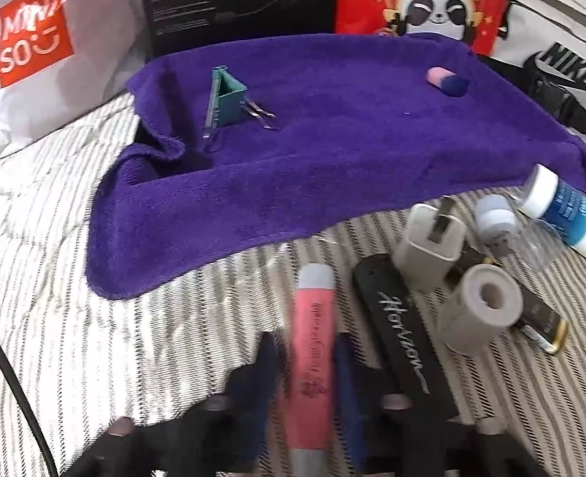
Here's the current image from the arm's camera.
- Quick one: the spot at x=270, y=8 or the spot at x=469, y=133, which is farther out from the camera?
- Looking at the spot at x=469, y=133 and the spot at x=270, y=8, the one further back is the spot at x=270, y=8.
- Quick one: the spot at x=238, y=26 or the spot at x=195, y=414, which is farther out from the camera?
- Looking at the spot at x=195, y=414 and the spot at x=238, y=26, the one further back is the spot at x=238, y=26.
- Quick one: the spot at x=360, y=43 or the spot at x=541, y=407, which is farther out from the camera?
- Looking at the spot at x=541, y=407 and the spot at x=360, y=43, the one further back is the spot at x=360, y=43.
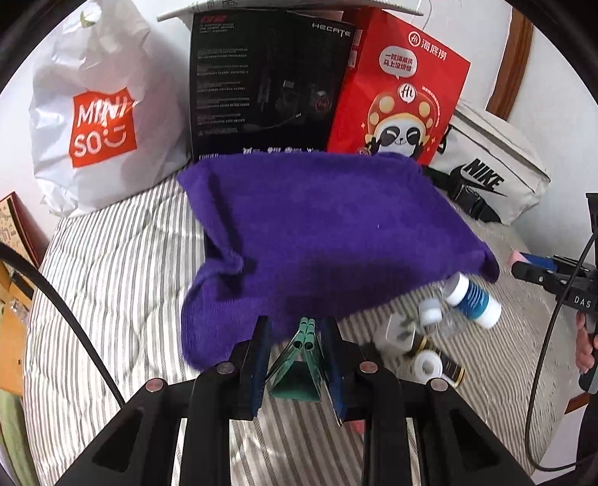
- Quick one: the spot at x=159, y=283 or the spot at x=257, y=138, which is farther out from the camera?
- Looking at the spot at x=257, y=138 and the spot at x=159, y=283, the one further back is the spot at x=257, y=138.
- Quick one: the spot at x=298, y=94 or the spot at x=261, y=457, which is farther out from the camera?
- Looking at the spot at x=261, y=457 and the spot at x=298, y=94, the one further back is the spot at x=298, y=94.
- Quick one: the spot at x=415, y=168 or the spot at x=437, y=242, which is farther out from the camera?
- Looking at the spot at x=437, y=242 and the spot at x=415, y=168, the one further back is the spot at x=415, y=168.
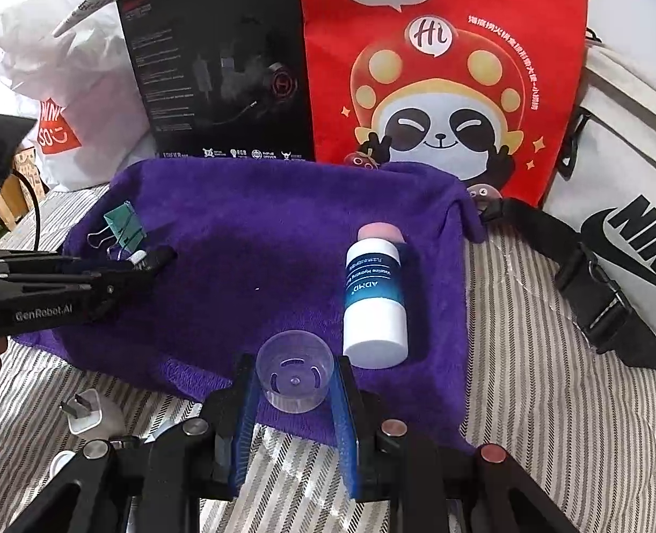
- Quick one: the spot at x=248, y=167 or the spot at x=178, y=300, which is farther out from the camera?
- Looking at the spot at x=178, y=300 and the spot at x=248, y=167, the one further back is the spot at x=248, y=167.
- Quick one: the spot at x=343, y=179 or the spot at x=186, y=289, which is farther out from the camera?
- Looking at the spot at x=186, y=289 and the spot at x=343, y=179, the one further back is the spot at x=343, y=179.
- Quick one: the spot at x=249, y=36 or the spot at x=282, y=486, which is farther out from the camera?
- Looking at the spot at x=282, y=486 and the spot at x=249, y=36, the one further back is the spot at x=249, y=36.
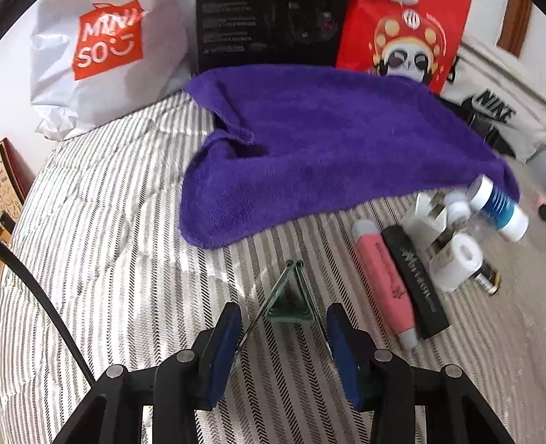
- Quick one: the spot at x=206, y=133 or the spot at x=173, y=358, which is farther out from the camera?
- Looking at the spot at x=173, y=358 and the spot at x=206, y=133, the one further back is the spot at x=206, y=133.
- Quick one: the spot at x=273, y=222 or the spot at x=387, y=319, which is farther out from the camera?
- Looking at the spot at x=387, y=319 and the spot at x=273, y=222, the one further back is the spot at x=273, y=222.
